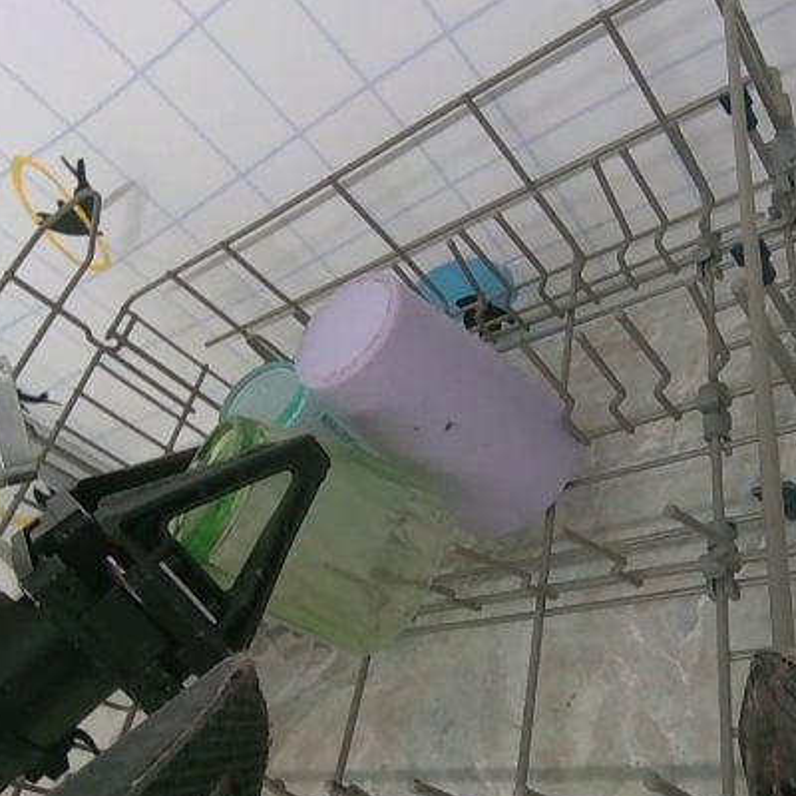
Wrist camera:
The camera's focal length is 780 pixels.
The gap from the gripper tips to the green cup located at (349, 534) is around 241 mm.
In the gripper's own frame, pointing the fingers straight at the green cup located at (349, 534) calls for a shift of 62 mm left and 116 mm down.
